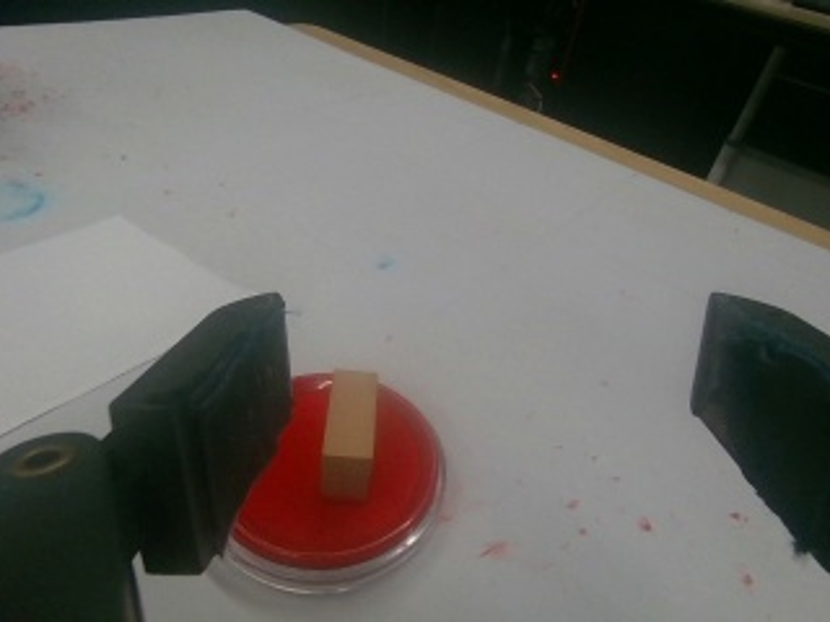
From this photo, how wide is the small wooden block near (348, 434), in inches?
~0.6 inches

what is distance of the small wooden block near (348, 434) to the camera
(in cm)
~17.0 centimeters

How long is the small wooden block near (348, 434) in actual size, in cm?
~4.0 centimeters

